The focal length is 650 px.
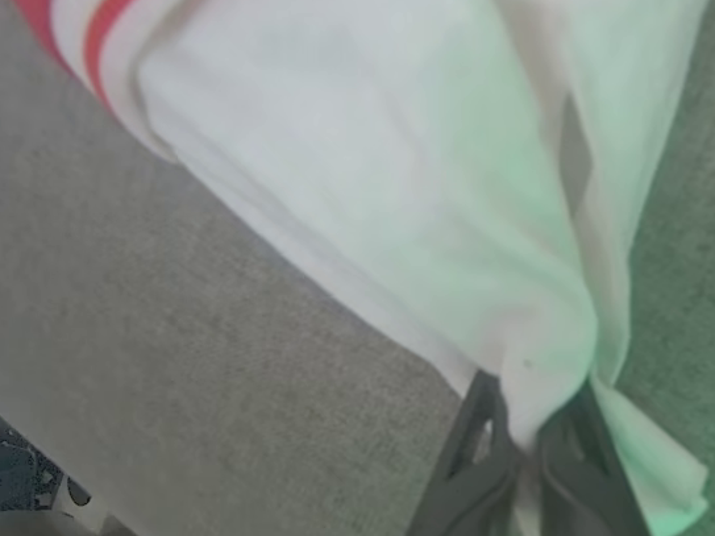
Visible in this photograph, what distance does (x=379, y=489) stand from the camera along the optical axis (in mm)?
117

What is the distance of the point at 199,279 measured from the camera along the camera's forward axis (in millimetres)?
128

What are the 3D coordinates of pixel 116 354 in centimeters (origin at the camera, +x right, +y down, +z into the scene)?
(-4.6, 1.7, 14.1)

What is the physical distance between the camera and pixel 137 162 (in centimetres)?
13.0

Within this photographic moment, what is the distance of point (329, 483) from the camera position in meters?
0.12

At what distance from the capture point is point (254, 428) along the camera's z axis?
0.417 ft

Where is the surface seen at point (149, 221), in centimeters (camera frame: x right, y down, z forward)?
(-3.7, -0.8, 13.1)

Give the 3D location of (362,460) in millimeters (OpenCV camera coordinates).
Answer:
(1, 34, 118)

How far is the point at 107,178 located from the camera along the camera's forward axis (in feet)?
0.44

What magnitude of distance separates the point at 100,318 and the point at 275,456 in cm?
4.5

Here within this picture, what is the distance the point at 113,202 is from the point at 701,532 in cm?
11.6

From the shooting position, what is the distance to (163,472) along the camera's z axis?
0.14 m

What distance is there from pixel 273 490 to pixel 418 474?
2.9cm

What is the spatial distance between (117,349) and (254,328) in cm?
3.2

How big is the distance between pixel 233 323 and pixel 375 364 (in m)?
0.03

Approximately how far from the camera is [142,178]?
5.13 inches

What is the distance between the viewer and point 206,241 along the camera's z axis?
0.414 feet
